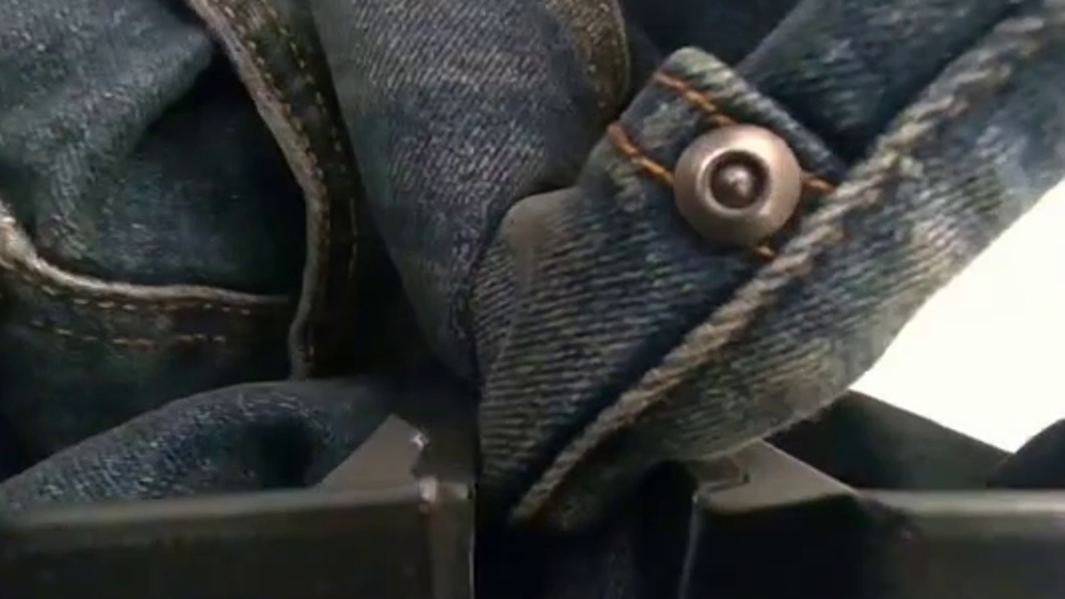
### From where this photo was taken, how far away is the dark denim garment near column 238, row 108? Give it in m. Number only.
0.140

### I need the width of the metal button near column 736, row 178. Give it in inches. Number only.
0.5

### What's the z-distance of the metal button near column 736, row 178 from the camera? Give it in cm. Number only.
6.6

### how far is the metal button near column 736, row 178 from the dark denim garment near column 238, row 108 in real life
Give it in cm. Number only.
11.1

